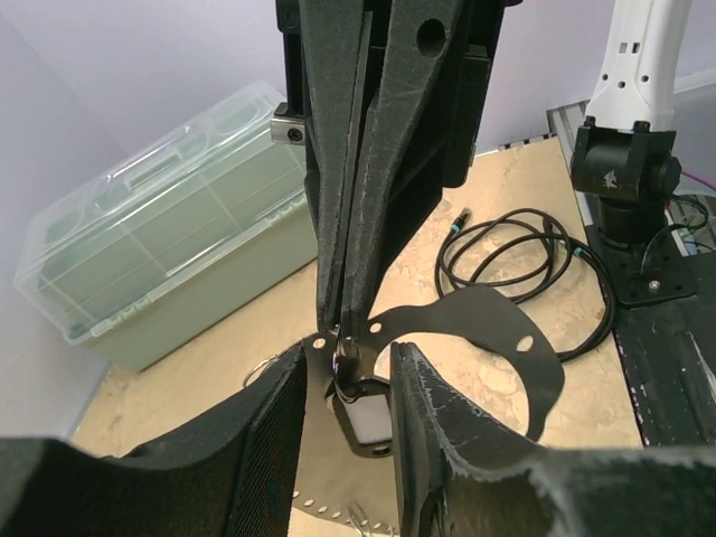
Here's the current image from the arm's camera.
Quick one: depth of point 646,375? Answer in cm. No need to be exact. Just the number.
42
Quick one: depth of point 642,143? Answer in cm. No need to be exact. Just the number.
40
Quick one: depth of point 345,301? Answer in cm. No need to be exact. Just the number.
13
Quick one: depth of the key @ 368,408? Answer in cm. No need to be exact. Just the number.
14
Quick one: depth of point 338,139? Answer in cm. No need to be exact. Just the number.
13
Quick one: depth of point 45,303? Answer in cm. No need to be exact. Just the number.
61
